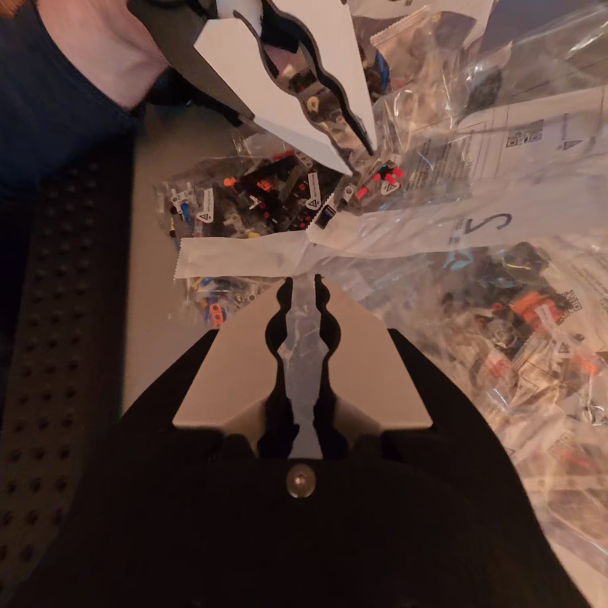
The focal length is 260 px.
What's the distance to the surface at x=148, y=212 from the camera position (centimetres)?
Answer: 26.5 cm
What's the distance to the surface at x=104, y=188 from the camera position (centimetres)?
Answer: 25.7 cm
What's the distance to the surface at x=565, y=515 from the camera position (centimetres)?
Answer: 15.1 cm
